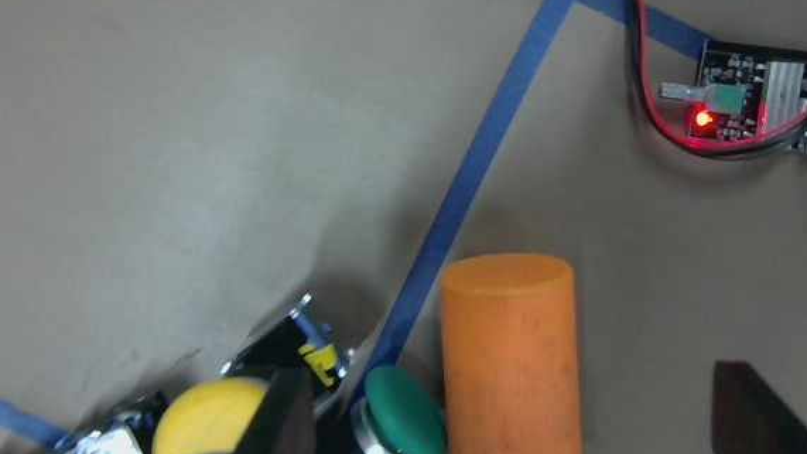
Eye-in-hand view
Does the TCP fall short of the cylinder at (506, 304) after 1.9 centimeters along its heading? Yes
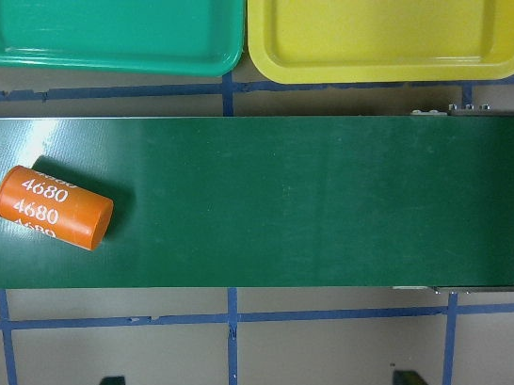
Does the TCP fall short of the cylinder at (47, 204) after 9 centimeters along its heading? Yes
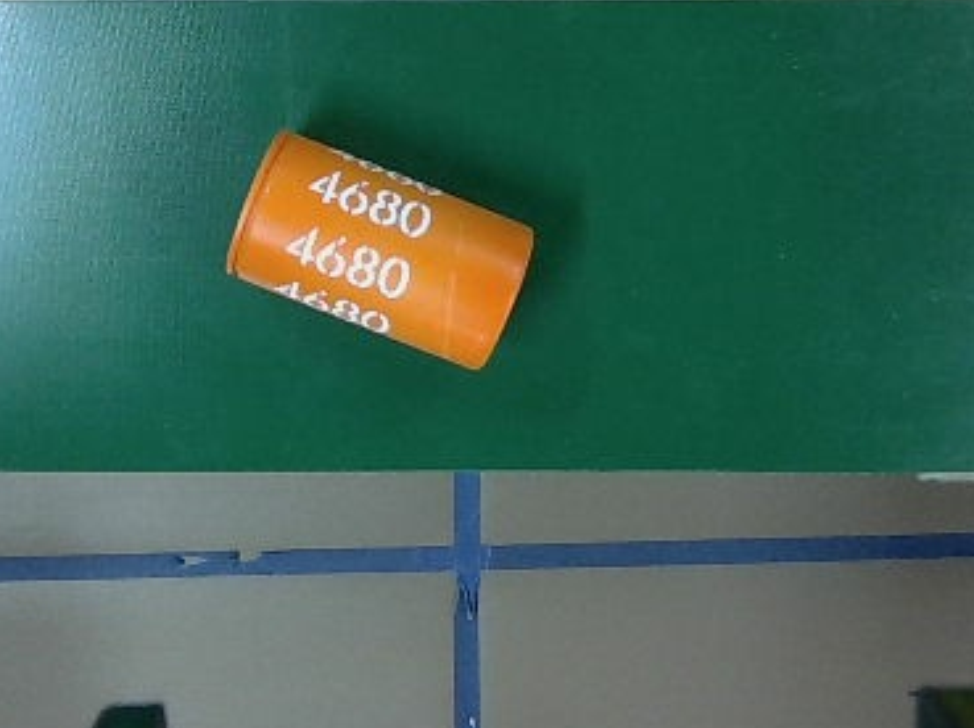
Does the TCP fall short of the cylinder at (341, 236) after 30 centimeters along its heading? No
